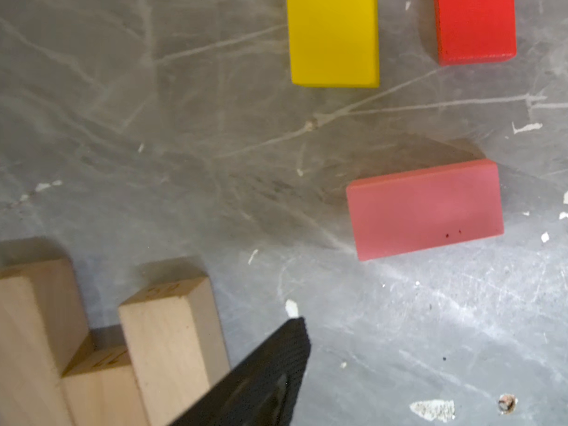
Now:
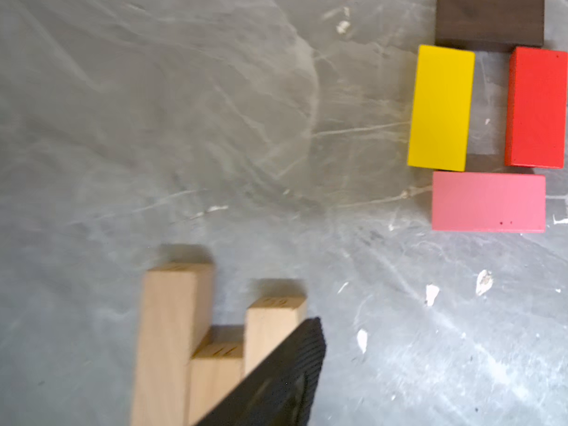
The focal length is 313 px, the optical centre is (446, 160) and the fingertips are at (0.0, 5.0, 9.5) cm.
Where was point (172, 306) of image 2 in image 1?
[10, 321]
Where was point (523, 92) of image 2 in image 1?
out of view
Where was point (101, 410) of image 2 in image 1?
out of view
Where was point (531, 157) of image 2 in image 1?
[471, 48]
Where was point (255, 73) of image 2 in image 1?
out of view
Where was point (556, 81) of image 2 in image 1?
out of view
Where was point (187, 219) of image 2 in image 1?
[9, 207]
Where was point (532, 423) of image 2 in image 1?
[509, 360]
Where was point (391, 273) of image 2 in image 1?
[312, 229]
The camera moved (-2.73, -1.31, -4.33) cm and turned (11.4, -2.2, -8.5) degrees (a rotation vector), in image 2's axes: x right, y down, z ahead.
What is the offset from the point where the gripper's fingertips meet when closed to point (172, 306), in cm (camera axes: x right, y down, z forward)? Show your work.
In image 1: (10, 321)
Lens distortion: small
With the camera's turn undone = (10, 321) rotated by (-11.4, 2.2, 8.5) degrees = (-24, 324)
Parallax in x = -24 - 172 = -196 px
Pixels from centre = -24 - 446 = -470 px
Depth = (focal length × move right - pixels from centre × move ahead) / parallax = (313 × (-2.73) - (-470) × (-4.33)) / (-196) = (-854.49 - 2035.1) / (-196) = -2889.59 / (-196) = 14.7 cm
Right of the camera ≈ -12.9 cm
Down from the camera ≈ 6.4 cm
From the fingertips = (right, down, depth) - fingertips = (-12.9, 6.4, 14.7) - (0.0, 5.0, 9.5) = (-12.9, 1.4, 5.2) cm
Between the fingers? no
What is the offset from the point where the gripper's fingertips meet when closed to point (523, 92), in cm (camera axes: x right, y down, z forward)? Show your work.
In image 1: out of view, so can't triangulate
Depth by eye ≈ 16.9 cm
Right of the camera ≈ 4.2 cm
Down from the camera ≈ -3.5 cm
From the fingertips = (right, down, depth) - fingertips = (4.2, -3.5, 16.9) - (0.0, 5.0, 9.5) = (4.2, -8.5, 7.4) cm
Between the fingers? no
